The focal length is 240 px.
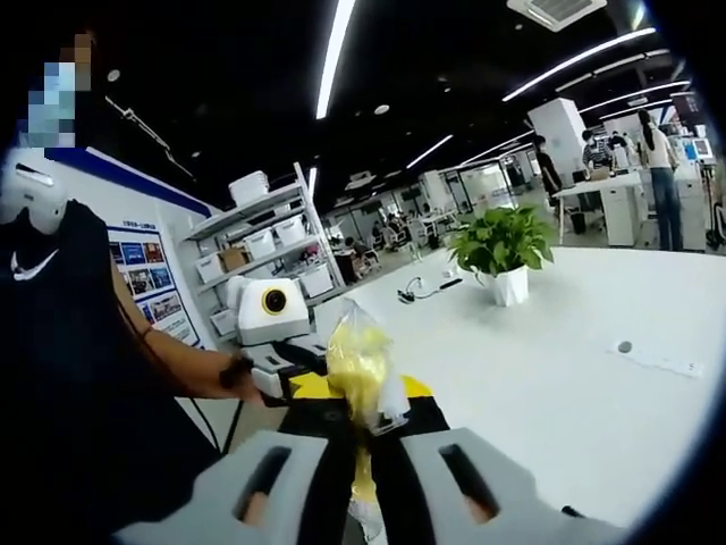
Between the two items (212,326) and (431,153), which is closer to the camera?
(212,326)

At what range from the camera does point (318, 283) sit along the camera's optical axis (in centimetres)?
212.5

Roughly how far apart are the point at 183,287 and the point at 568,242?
5007 millimetres

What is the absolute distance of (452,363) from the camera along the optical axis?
0.564 meters

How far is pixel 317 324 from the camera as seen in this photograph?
51.62 inches

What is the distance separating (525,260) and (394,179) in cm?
579.5

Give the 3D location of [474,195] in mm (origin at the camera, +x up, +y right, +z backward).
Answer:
(1766, 2665, -5179)

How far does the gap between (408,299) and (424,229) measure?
5.092 metres

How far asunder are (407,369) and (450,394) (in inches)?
7.00

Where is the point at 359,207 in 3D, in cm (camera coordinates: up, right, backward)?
(156.9, -14.2, -596.8)

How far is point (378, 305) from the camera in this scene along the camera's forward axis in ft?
4.101

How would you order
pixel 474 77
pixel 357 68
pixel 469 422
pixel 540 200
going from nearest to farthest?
1. pixel 469 422
2. pixel 357 68
3. pixel 474 77
4. pixel 540 200

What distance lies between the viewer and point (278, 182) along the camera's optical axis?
4214 mm

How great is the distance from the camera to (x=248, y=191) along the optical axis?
224.7cm

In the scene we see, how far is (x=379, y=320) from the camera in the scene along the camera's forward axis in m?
1.047

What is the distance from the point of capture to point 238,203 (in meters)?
2.223

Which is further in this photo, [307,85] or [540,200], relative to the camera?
[540,200]

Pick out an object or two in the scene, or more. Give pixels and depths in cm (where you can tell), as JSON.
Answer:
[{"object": "big white table", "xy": [590, 376]}, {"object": "potted plant", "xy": [504, 256], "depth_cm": 58.3}]
